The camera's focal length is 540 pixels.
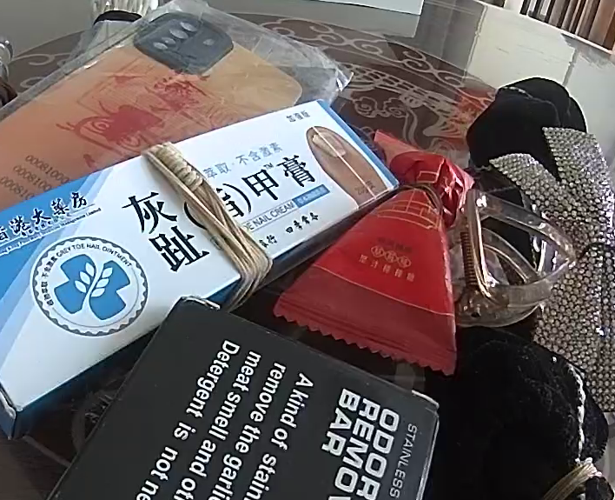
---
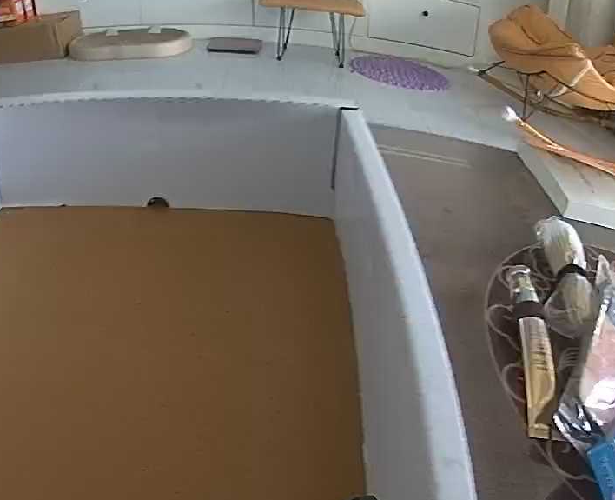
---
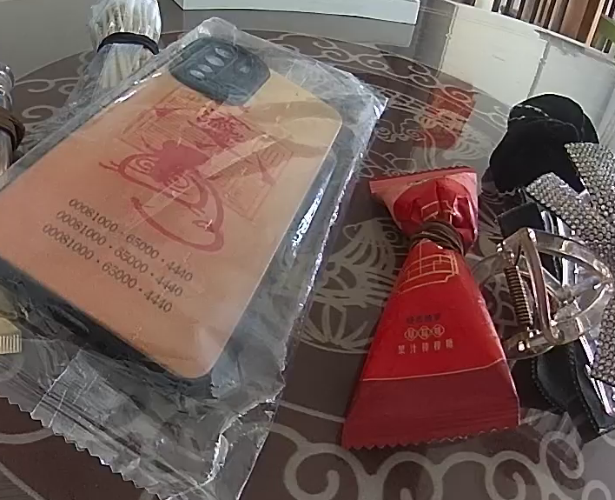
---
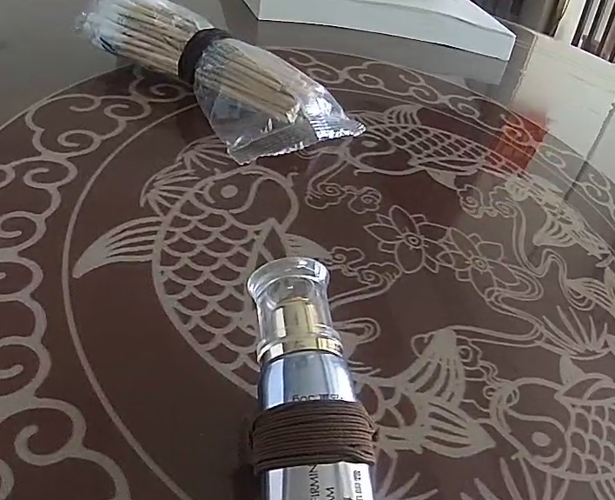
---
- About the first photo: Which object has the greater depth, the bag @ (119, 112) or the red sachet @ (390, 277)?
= bag
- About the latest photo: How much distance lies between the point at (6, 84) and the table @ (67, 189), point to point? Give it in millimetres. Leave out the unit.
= 100
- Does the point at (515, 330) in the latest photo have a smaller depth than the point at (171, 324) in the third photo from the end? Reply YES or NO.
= YES
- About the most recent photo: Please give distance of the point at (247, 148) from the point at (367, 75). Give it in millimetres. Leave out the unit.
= 122
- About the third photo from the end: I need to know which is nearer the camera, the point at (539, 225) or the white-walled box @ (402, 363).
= white-walled box @ (402, 363)
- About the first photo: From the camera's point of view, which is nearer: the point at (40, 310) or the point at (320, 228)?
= point at (40, 310)
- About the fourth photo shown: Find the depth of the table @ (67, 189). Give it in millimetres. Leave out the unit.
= 176
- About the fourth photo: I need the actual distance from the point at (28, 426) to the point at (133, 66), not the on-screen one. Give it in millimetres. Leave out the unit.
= 199
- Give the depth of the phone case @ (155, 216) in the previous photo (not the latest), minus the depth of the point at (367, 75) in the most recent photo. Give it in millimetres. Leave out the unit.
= -161
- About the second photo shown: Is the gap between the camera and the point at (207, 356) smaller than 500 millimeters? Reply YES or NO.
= YES
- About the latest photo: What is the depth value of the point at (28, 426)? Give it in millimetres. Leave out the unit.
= 111
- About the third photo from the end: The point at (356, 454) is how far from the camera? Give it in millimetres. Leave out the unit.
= 270
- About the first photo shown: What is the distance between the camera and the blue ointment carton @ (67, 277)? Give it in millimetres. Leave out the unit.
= 98
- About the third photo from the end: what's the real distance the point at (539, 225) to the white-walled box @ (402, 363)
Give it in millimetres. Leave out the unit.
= 326
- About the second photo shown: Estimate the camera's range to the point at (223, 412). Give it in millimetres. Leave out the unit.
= 279
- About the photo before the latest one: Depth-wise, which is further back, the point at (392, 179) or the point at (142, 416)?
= point at (392, 179)
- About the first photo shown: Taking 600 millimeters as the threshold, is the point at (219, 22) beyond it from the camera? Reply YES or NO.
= NO
